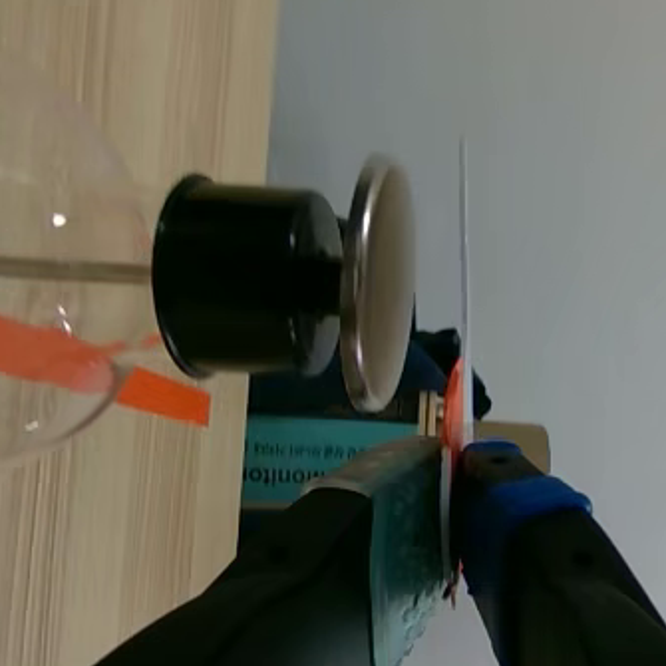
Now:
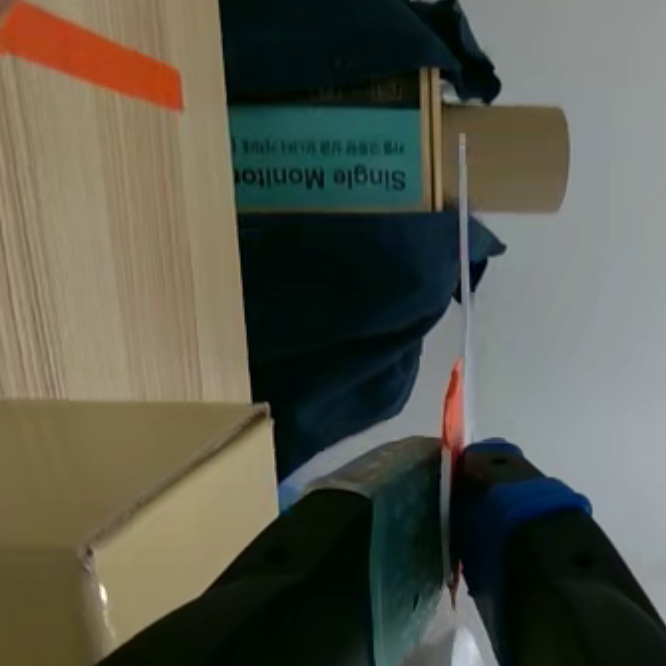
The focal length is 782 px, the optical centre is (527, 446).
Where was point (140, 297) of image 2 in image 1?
[140, 592]
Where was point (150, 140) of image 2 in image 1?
[175, 452]
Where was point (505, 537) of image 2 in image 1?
on the gripper
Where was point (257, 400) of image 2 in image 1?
out of view
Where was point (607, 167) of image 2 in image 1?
[587, 466]
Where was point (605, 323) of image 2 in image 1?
hidden
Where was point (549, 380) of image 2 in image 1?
out of view
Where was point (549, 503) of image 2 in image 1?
on the gripper
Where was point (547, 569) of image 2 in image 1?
on the gripper
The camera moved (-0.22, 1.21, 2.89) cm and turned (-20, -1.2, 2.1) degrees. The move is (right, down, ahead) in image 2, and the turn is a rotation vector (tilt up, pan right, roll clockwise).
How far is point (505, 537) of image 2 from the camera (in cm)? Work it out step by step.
In image 1: it moves with the camera, so can't triangulate
Depth by eye ≈ 10.2 cm
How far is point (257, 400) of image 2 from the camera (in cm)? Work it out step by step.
In image 1: out of view, so can't triangulate
Depth by eye ≈ 59.4 cm
